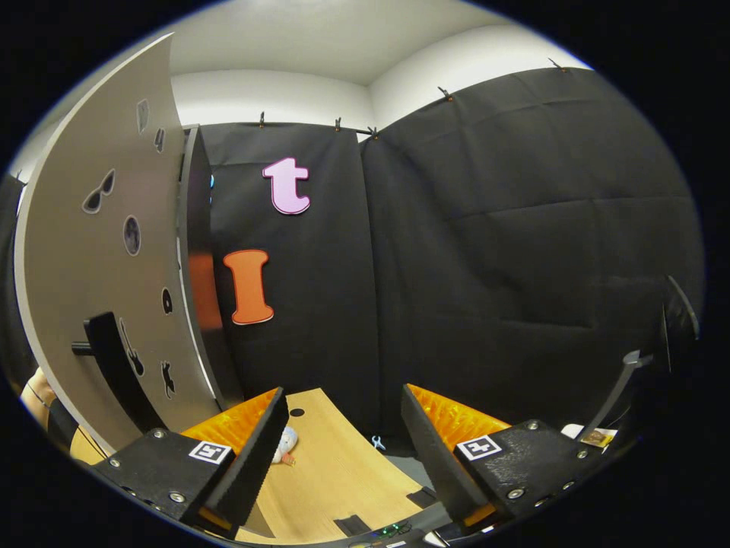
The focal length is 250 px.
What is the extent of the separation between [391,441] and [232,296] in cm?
49.2

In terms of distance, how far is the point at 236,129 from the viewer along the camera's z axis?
0.959 ft

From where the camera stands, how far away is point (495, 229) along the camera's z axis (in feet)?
0.835

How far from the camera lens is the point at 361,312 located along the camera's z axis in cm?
41.6

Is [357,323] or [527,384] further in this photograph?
[357,323]

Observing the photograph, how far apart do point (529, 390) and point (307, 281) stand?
1.203 ft

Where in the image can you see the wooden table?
[339, 471]

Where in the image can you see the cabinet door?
[96, 259]

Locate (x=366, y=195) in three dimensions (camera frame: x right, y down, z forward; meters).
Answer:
(0.006, -0.163, 0.429)

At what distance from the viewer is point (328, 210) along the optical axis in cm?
38.2

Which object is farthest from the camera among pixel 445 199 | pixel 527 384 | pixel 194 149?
pixel 445 199

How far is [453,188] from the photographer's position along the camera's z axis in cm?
29.2

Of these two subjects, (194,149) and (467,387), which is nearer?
(194,149)

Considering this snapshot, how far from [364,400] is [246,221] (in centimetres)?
43.2

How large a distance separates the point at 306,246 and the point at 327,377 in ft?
0.856

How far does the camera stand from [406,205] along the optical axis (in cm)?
36.8

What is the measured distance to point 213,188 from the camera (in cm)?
28.6

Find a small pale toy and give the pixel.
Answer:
[286,441]

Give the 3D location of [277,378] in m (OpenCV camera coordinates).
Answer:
(-0.142, 0.198, 0.351)

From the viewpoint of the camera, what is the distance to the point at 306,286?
370mm
